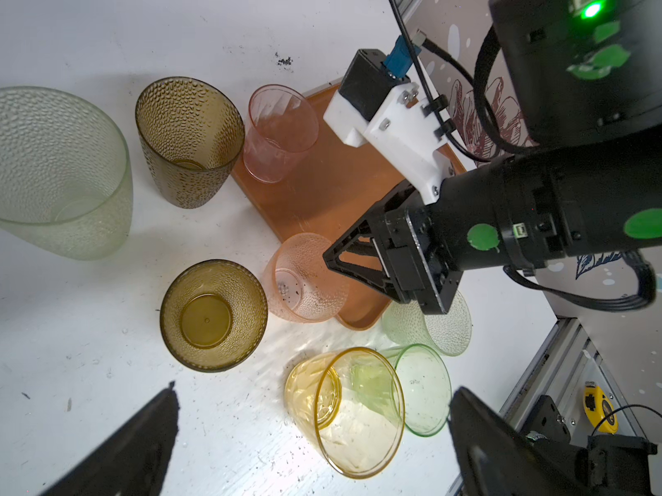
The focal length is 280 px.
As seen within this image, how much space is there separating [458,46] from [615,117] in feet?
2.02

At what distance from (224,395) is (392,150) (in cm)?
24.0

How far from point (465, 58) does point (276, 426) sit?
2.273ft

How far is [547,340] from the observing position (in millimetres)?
554

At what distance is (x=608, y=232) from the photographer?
0.422 feet

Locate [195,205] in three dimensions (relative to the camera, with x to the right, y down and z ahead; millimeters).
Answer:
(-134, -40, 266)

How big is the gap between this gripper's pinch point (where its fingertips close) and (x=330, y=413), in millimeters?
225

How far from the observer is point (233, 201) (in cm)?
30.5

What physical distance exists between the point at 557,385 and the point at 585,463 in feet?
0.52

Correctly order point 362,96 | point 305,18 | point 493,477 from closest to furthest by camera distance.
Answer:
point 493,477
point 362,96
point 305,18

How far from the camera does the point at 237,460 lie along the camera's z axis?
0.24 metres

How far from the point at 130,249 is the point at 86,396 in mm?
113

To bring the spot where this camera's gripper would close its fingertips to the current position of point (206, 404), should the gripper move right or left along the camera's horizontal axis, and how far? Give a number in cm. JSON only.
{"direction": "left", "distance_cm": 10.4}

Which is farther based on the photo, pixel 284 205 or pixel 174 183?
pixel 284 205

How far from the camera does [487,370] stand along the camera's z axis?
17.06 inches

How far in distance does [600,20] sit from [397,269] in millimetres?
124

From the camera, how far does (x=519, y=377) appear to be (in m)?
0.47

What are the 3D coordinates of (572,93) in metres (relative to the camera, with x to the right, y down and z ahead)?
(0.085, -0.051, 0.103)

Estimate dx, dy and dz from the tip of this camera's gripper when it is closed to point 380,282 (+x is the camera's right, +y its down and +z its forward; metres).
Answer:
(0.042, -0.026, 0.111)

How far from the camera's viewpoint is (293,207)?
33.7 centimetres

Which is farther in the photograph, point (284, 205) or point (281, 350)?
point (284, 205)

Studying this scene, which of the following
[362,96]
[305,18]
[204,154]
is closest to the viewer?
[362,96]

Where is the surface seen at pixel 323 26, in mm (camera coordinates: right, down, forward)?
(-14, -350, 462)

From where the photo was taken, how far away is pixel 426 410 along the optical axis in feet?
0.96

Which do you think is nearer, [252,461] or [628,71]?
[628,71]

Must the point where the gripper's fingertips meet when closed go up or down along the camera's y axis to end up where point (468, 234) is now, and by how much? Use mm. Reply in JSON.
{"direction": "up", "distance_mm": 56}

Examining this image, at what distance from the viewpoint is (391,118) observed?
0.17m
